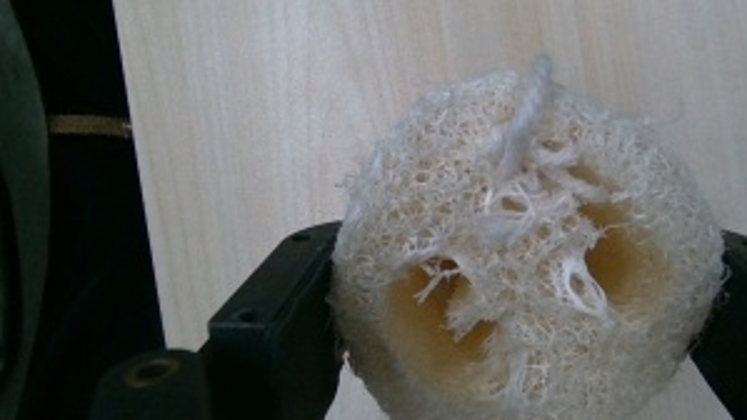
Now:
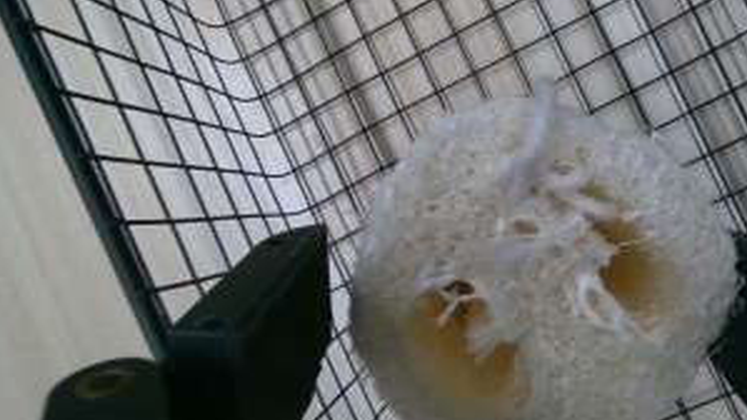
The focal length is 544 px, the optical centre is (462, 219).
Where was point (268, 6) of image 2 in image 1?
out of view
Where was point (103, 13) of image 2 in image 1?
out of view
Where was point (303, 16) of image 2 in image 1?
out of view
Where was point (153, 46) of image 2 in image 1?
out of view
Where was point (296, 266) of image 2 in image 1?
on the gripper
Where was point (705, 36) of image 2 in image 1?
out of view
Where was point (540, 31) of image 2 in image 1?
out of view
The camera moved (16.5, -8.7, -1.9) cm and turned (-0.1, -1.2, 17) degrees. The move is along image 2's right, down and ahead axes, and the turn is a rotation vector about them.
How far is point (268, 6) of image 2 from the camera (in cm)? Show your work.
Same point in image 1: out of view, so can't triangulate
Depth by eye: about 17.3 cm
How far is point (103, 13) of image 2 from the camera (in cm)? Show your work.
Same point in image 1: out of view, so can't triangulate
Depth by eye: about 17.9 cm
